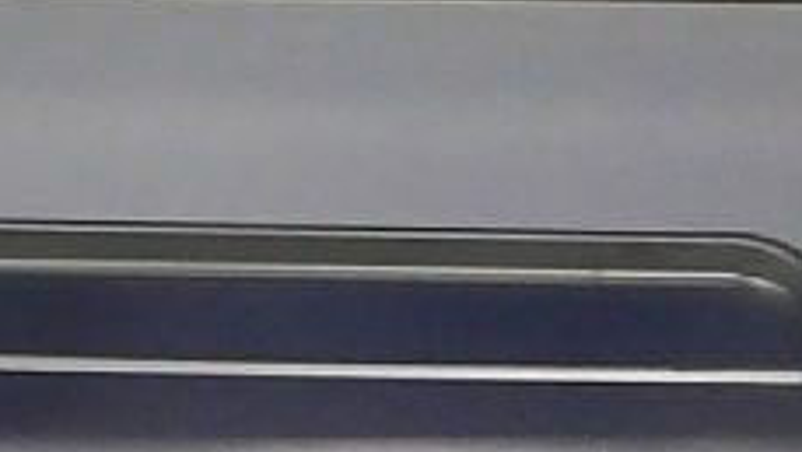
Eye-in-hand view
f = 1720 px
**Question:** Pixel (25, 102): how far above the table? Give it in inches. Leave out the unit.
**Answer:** 0.0

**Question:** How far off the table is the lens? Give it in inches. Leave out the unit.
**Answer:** 9.4

